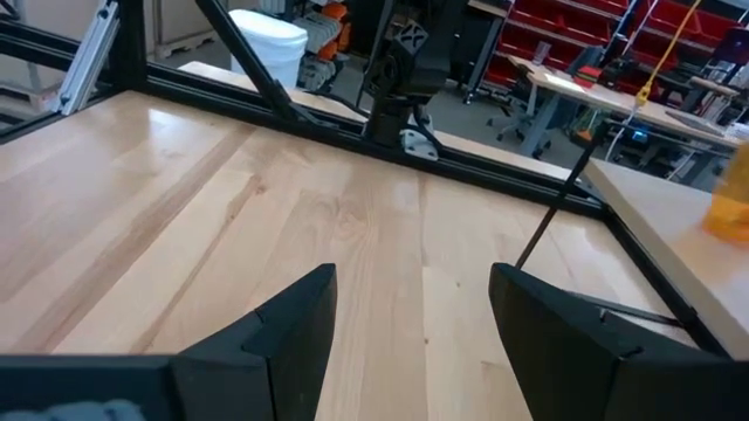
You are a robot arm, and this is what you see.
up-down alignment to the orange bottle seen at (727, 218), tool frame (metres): 0.035 down
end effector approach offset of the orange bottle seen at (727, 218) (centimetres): 13.5
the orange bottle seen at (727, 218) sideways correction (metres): 0.219 to the right
